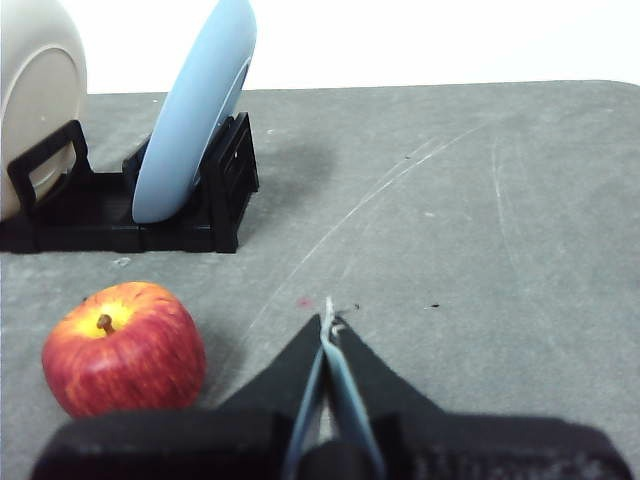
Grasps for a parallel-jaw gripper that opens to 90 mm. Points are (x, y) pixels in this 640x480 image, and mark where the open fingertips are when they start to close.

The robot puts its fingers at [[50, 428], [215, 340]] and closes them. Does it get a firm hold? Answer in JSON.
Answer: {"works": true}

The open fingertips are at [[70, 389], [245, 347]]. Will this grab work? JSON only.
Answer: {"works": false, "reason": "finger_hits_object"}

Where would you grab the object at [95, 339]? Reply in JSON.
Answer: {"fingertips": [[33, 411], [214, 326]]}

